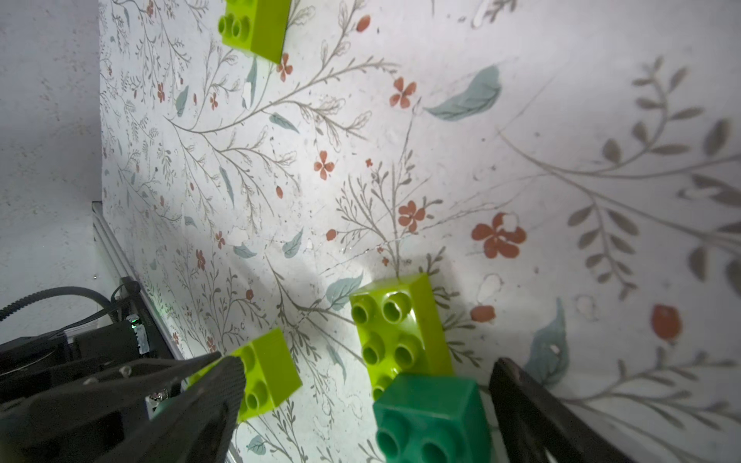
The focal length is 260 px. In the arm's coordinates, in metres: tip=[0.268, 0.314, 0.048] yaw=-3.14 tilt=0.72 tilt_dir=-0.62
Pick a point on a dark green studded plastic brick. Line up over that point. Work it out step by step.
Dark green studded plastic brick: pixel (433, 417)
Where the gripper would land: (386, 358)
Gap right in the picture ≈ 0.027 m
Gap up in the picture ≈ -0.001 m
Picture right, in the arm's axes = (cos(yaw), sin(yaw)) = (cos(-3.14), sin(-3.14)) = (-1.000, -0.002)
Picture up, in the arm's axes = (-sin(yaw), cos(yaw)) = (0.002, -1.000)
Move = gap right × picture right + gap up × picture up = 0.027 × (-1.000, -0.002) + (-0.001) × (0.002, -1.000) = (-0.027, 0.001) m
Goal = tip + move = (0.268, 0.314) + (-0.027, 0.001) = (0.241, 0.315) m
Length of the move = √((-0.027)² + 0.001²) = 0.027 m
Lined up before moving (within 0.02 m)? 0.027 ≥ 0.02, so no
